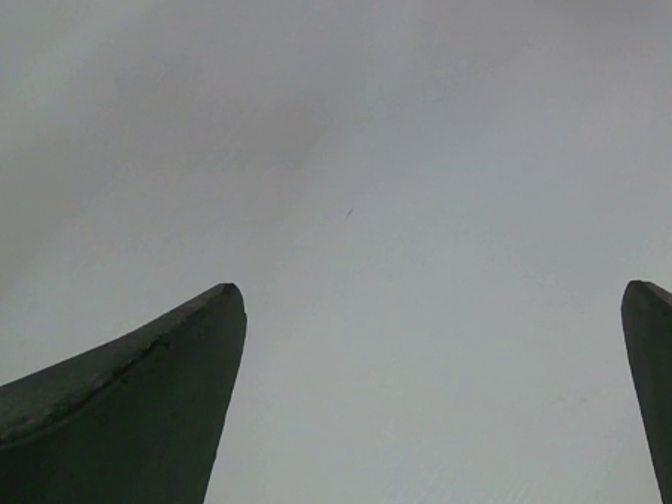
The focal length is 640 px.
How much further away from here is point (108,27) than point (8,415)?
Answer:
Looks like 8.2 in.
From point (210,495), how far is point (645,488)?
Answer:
6.8 in or so.
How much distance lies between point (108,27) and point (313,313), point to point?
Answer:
It's about 6.0 in.
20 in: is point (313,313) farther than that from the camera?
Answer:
no
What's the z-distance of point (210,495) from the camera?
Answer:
10.1 in, roughly.
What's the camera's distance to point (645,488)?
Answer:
Maybe 9.8 in.
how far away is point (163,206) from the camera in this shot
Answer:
Approximately 10.9 in.
